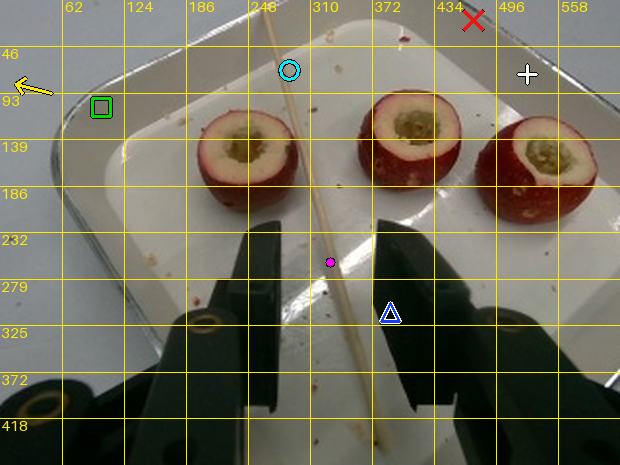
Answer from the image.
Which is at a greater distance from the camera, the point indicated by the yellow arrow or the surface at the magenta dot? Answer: The point indicated by the yellow arrow
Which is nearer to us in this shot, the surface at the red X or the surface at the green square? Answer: The surface at the green square
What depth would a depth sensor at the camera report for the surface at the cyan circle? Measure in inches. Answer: 6.1 inches
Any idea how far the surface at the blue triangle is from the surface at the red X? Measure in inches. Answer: 4.9 inches
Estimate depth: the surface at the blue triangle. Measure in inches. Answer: 3.3 inches
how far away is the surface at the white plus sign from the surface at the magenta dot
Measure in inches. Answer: 3.8 inches
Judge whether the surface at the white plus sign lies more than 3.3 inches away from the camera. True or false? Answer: True
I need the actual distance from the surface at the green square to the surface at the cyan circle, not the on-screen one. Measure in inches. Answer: 2.7 inches
